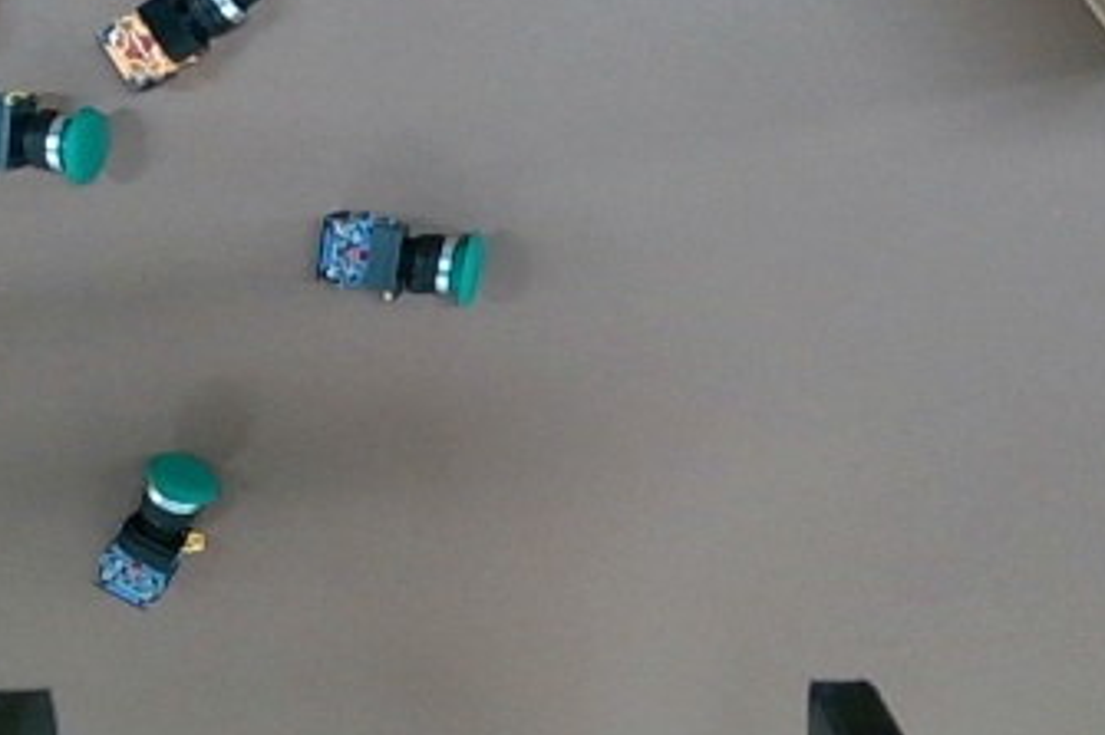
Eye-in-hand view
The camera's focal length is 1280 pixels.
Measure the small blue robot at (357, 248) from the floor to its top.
2.8 cm.

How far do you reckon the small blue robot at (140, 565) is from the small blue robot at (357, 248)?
20.4 cm.

